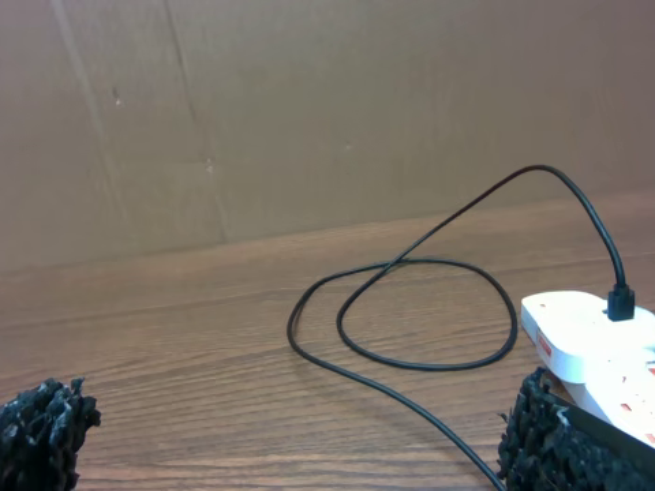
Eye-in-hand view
Prompt: Estimate depth: the spot at (x=640, y=19). Answer in millimeters.
Response: 523 millimetres

Prompt: Please give distance of the spot at (x=515, y=109) from the spot at (x=644, y=120). Answer in millimeters.
Response: 160 millimetres

Prompt: How much distance separates the camera from the spot at (x=515, y=109) in millimeters?
Response: 565 millimetres

Prompt: Between the spot at (x=336, y=377) and the spot at (x=489, y=257), which is further from where the shot was taken?
Response: the spot at (x=489, y=257)

Prompt: In this picture, how far from the camera is the spot at (x=48, y=82) in millimeters?
Response: 556 millimetres

